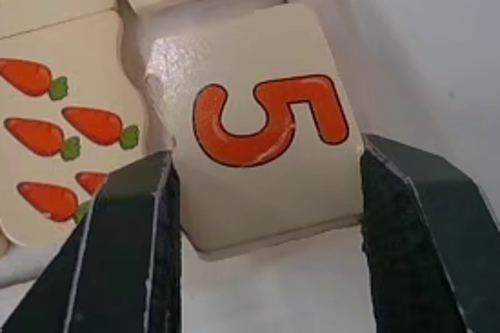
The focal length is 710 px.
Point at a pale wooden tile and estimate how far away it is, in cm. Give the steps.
Position in the image: (246, 93)
Opposite edges: (231, 22), (285, 235)
Apparent size = √((285 - 231)² + (235 - 22)²) = 220 px
True size ≈ 3.2 cm
Distance = focal length · true size / apparent size = 710 · 3.2 / 220 = 10.3 cm
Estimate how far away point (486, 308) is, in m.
0.064
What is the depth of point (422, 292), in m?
0.074
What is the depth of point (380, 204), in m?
0.089
